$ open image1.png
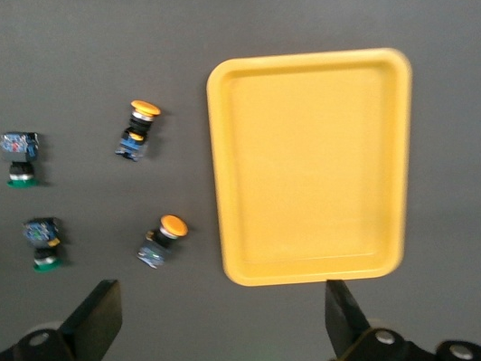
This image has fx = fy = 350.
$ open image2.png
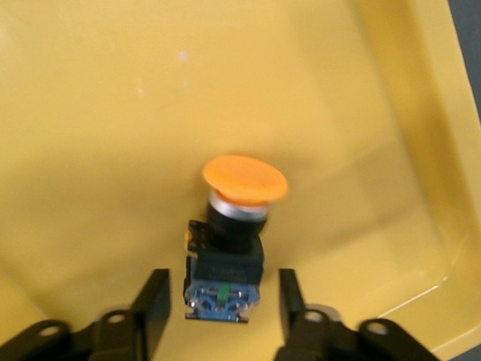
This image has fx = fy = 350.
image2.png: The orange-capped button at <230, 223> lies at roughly 15.4 centimetres from the camera.
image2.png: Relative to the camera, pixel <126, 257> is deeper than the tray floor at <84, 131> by 2.7 centimetres.
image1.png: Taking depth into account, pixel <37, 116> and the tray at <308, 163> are 39.6 centimetres apart.
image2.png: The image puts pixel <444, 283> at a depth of 22.5 centimetres.
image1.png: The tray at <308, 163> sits 51.3 centimetres from the camera.
